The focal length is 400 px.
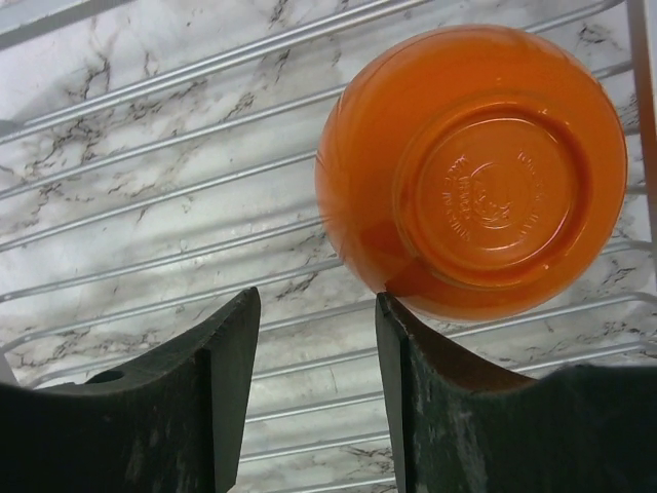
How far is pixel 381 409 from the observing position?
0.25 m

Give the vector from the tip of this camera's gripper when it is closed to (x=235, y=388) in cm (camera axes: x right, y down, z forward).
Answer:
(-2.1, 2.0, -3.5)

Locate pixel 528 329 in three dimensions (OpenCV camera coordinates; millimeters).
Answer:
(111, 45, 226)

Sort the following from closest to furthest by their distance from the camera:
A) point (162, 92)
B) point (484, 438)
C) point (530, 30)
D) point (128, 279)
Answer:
point (484, 438)
point (530, 30)
point (162, 92)
point (128, 279)

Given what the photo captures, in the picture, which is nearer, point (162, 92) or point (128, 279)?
point (162, 92)

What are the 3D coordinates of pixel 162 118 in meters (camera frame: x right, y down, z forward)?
(-0.093, -0.072, 0.220)

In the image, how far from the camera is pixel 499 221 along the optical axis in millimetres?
123

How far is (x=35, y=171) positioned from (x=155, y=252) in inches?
3.34

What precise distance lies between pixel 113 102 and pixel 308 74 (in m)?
0.11

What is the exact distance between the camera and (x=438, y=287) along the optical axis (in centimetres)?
13.2

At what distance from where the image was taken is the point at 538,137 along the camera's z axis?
4.60 inches

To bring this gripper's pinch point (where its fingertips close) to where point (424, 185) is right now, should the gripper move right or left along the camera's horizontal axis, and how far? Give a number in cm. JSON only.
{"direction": "right", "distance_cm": 3.3}

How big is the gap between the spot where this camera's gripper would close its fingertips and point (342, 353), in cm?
10.2

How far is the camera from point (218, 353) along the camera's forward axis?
0.322ft

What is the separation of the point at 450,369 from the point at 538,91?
0.276 ft

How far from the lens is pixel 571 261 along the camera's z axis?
12.6 centimetres

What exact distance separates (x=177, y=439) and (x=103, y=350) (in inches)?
8.73

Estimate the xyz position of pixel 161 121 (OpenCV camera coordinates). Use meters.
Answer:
(-0.094, -0.070, 0.221)

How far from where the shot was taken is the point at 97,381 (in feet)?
0.24

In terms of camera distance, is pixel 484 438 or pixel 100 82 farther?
pixel 100 82

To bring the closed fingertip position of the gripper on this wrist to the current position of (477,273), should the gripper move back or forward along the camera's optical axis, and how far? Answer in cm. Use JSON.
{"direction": "back", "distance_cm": 2.4}

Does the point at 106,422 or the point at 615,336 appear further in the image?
the point at 615,336

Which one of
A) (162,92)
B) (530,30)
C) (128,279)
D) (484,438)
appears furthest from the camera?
(128,279)

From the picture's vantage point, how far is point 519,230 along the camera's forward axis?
0.12 metres

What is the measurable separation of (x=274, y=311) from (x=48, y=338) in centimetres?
15.4

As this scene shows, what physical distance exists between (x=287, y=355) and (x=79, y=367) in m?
0.14

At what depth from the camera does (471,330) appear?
22.9 cm
